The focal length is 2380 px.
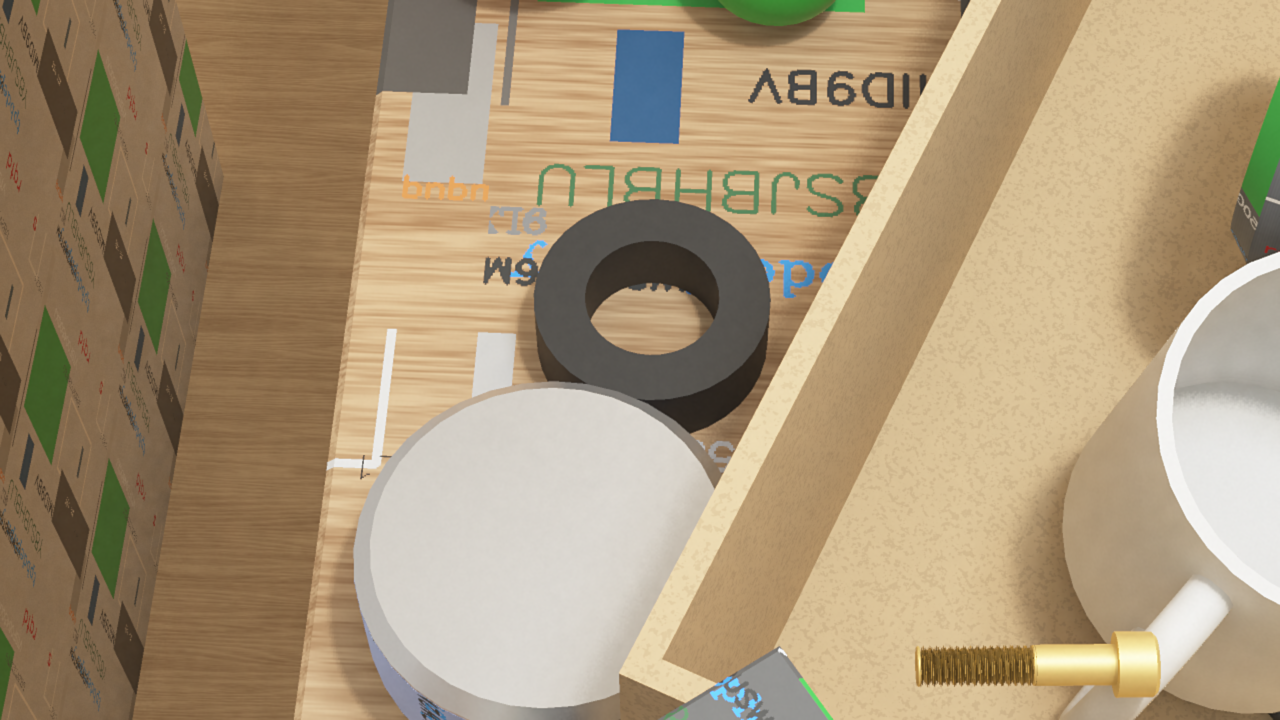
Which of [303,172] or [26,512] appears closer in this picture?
[26,512]

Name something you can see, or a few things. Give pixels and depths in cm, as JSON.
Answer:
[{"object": "bolt", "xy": [1050, 665], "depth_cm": 44.8}]

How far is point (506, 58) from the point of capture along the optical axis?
0.627 meters

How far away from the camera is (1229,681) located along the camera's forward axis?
0.502 metres

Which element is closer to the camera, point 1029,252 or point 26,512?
point 1029,252

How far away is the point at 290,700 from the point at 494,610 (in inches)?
38.92

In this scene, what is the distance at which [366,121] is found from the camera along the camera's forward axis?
169.1 cm

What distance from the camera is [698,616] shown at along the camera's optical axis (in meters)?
0.428

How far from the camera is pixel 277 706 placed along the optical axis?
4.805 feet

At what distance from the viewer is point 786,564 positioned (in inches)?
19.91

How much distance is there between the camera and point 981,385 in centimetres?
57.2

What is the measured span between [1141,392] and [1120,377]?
0.092 m

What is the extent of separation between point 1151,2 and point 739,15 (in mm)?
111

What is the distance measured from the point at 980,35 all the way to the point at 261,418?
3.738ft

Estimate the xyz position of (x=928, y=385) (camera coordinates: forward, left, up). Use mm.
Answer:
(572, -69, -6)

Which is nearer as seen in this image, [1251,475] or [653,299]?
[1251,475]

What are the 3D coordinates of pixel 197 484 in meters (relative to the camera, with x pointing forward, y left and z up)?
(1.543, 0.286, -0.081)

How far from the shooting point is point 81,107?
1.290 metres
